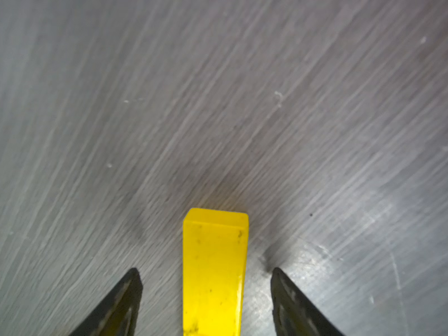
Aiming the tool tip at the short yellow block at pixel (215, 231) without moving forward requires 0.1 inches to the right and 1.0 inches up.
